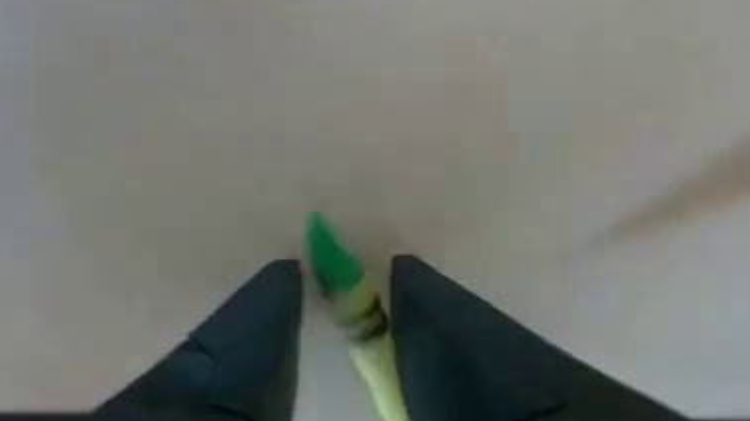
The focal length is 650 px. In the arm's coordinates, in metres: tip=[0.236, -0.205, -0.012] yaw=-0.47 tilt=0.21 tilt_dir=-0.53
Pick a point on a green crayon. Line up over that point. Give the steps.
Green crayon: at (340, 276)
Where the gripper would land: (349, 289)
Offset right in the picture: about -0.004 m
Offset up in the picture: about 0.006 m
Picture right, in the arm's axes = (cos(yaw), sin(yaw)) = (cos(-0.47), sin(-0.47)) = (0.892, -0.453)
Picture up, in the arm's axes = (-sin(yaw), cos(yaw)) = (0.453, 0.892)
Move = offset right * picture right + offset up * picture up = -0.004 * (0.892, -0.453) + 0.006 * (0.453, 0.892) = (-0.001, 0.007) m
Target = tip + move = (0.236, -0.205) + (-0.001, 0.007) = (0.235, -0.198) m
Length of the move = sqrt((-0.001)^2 + 0.007^2) = 0.007 m
Lined up to begin with (within 0.02 m)? 0.007 < 0.02, so yes
